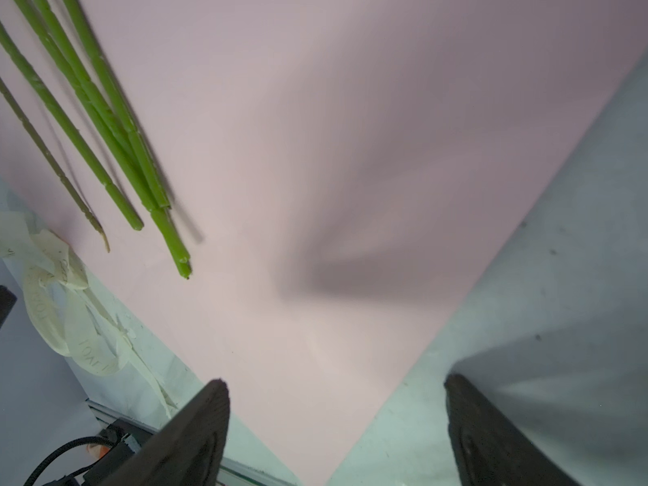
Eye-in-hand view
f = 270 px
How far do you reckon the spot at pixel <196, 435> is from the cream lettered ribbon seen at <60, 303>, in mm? About 382 mm
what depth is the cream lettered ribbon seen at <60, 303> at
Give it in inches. About 13.3 in
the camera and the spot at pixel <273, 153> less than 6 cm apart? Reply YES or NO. NO
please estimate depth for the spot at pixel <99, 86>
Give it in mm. About 138 mm
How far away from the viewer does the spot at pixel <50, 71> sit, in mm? About 163 mm
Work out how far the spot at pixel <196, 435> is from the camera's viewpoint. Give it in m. About 0.077 m
